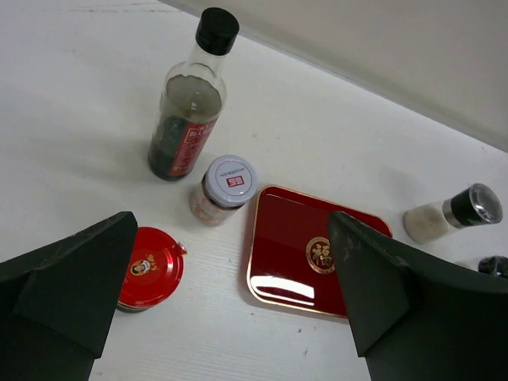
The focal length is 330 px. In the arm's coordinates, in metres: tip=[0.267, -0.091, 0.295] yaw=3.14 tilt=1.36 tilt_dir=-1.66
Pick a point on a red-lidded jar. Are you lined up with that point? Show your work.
Red-lidded jar: at (154, 273)
Where the gripper would land if lowered straight down: (167, 278)
Gap right in the picture ≈ -0.011 m
Gap up in the picture ≈ 0.004 m
Picture right, in the arm's axes = (cos(yaw), sin(yaw)) = (cos(3.14), sin(3.14)) = (-1.000, 0.002)
Picture up, in the arm's axes = (-sin(yaw), cos(yaw)) = (-0.002, -1.000)
Move = gap right × picture right + gap up × picture up = -0.011 × (-1.000, 0.002) + 0.004 × (-0.002, -1.000) = (0.011, -0.004) m
Target = tip + move = (0.267, -0.091) + (0.011, -0.004) = (0.278, -0.095) m
Length of the move = √(0.011² + (-0.004)²) = 0.012 m
Lined up (within 0.02 m)? 0.012 < 0.02, so yes
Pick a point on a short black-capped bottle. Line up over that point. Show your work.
Short black-capped bottle: at (193, 95)
Where the gripper would land if lowered straight down: (167, 278)
Gap right in the picture ≈ 0.000 m
Gap up in the picture ≈ 0.157 m
Picture right, in the arm's axes = (cos(yaw), sin(yaw)) = (cos(3.14), sin(3.14)) = (-1.000, 0.002)
Picture up, in the arm's axes = (-sin(yaw), cos(yaw)) = (-0.002, -1.000)
Move = gap right × picture right + gap up × picture up = 0.000 × (-1.000, 0.002) + 0.157 × (-0.002, -1.000) = (0.000, -0.157) m
Target = tip + move = (0.267, -0.091) + (0.000, -0.157) = (0.267, -0.248) m
Length of the move = √(0.000² + (-0.157)²) = 0.157 m
Lined up before moving (within 0.02 m)? 0.157 ≥ 0.02, so no
